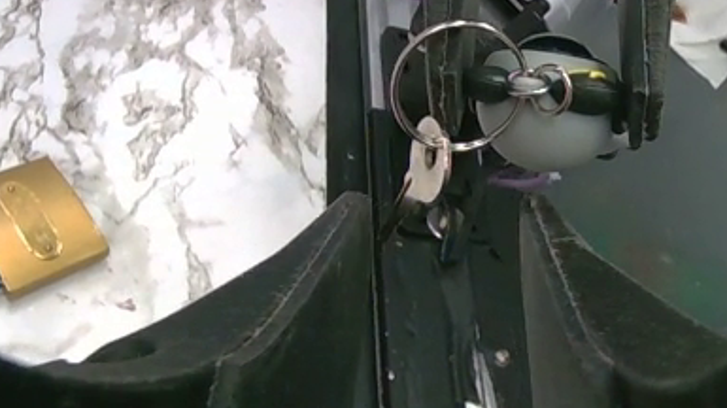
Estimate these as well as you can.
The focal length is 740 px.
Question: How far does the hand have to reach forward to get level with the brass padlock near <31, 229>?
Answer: About 0.114 metres

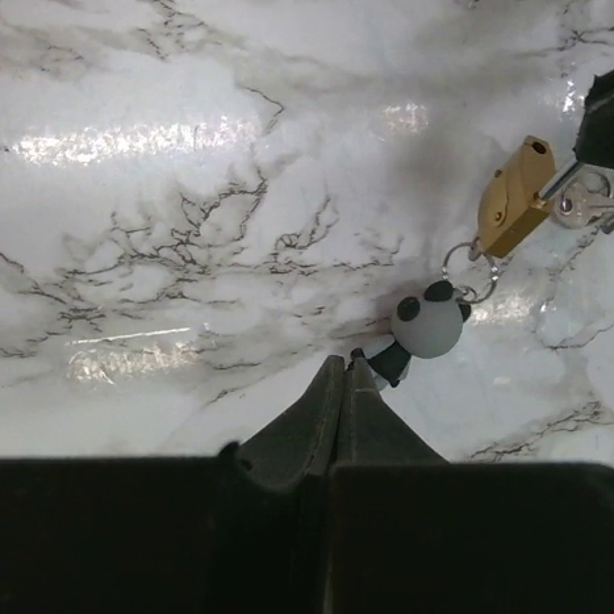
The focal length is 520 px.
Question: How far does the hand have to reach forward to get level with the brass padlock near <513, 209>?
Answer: About 0.040 metres

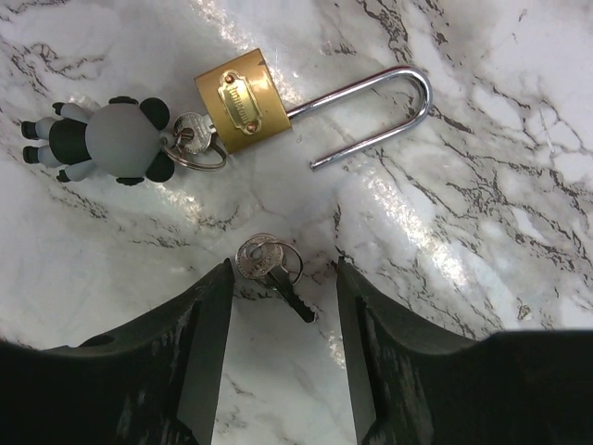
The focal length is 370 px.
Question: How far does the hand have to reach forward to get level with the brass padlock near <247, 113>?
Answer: About 0.033 metres

